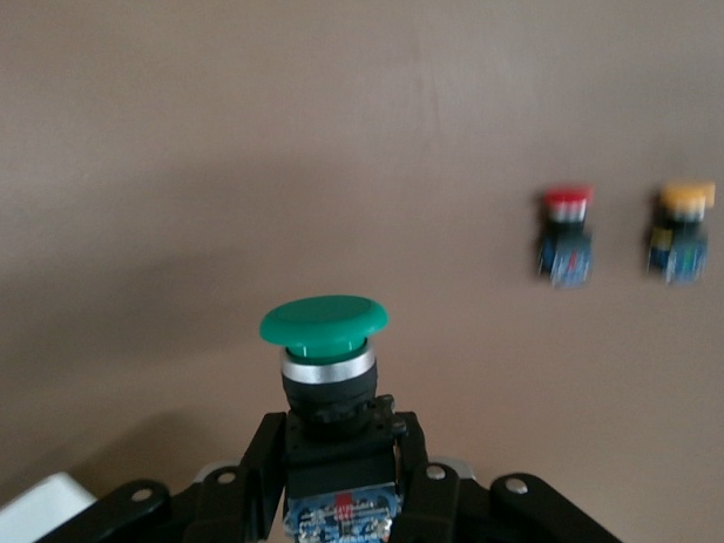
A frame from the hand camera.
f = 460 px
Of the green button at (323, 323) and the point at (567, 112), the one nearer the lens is the green button at (323, 323).
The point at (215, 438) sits 42.1 centimetres from the camera.
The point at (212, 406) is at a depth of 41.2 centimetres.
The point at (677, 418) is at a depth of 46.3 centimetres.
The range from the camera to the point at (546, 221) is 39.0 centimetres.
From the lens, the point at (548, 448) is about 45.9 centimetres away.
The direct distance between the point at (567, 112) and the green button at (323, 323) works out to 32.3 centimetres.
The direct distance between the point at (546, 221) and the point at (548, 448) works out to 23.8 centimetres.
